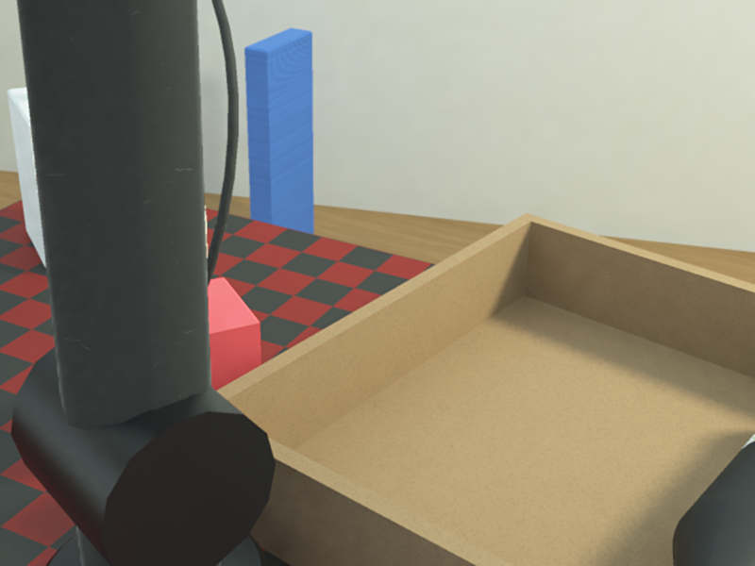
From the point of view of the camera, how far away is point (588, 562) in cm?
68.3

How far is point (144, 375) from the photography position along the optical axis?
1.708ft

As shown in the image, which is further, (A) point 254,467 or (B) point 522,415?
(B) point 522,415

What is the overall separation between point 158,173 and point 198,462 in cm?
14.6

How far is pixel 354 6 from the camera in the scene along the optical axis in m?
3.02

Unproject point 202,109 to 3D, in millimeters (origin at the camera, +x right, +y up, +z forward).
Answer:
(-512, 507, 3264)

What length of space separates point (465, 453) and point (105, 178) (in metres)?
0.39

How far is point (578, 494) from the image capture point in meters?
0.74

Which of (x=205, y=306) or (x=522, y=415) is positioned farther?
(x=522, y=415)

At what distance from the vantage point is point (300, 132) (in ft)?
9.40

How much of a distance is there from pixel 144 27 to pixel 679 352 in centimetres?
59.1

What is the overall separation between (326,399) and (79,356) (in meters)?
0.30

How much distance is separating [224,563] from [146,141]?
26.9 centimetres

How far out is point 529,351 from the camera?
90.5 cm

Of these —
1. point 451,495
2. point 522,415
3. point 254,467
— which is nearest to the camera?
point 254,467

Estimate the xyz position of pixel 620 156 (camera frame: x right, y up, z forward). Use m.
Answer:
(0.664, 0.347, 3.051)

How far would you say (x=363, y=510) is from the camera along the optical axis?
24.26 inches

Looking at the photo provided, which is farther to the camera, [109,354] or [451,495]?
[451,495]

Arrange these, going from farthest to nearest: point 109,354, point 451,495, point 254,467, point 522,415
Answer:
point 522,415 → point 451,495 → point 254,467 → point 109,354

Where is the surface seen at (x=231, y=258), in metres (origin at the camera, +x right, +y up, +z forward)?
(-0.137, 0.024, 1.052)

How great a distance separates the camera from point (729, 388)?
0.86m

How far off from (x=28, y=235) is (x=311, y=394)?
445 mm

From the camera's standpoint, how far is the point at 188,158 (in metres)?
0.49
